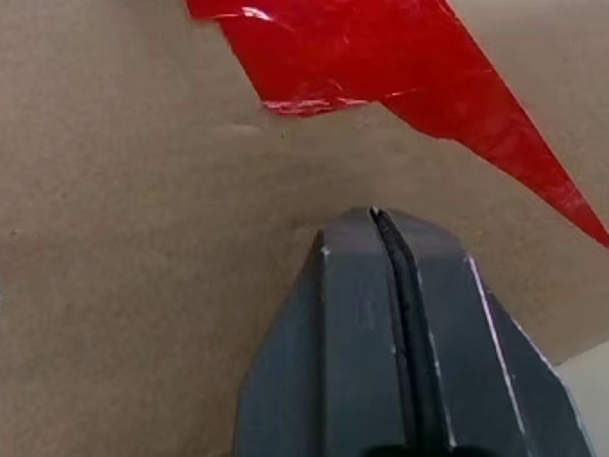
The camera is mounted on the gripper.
> which is deeper the spot at pixel <409, 29> or the spot at pixel <192, 321>
the spot at pixel <409, 29>
> From where this photo was taken, how far away is the spot at pixel <375, 0>?
0.131 metres
> closest to cam between the spot at pixel <163, 97> and the spot at pixel <520, 375>?
the spot at pixel <520, 375>
> What's the depth of the spot at pixel <371, 214> in this frame?
0.101 metres
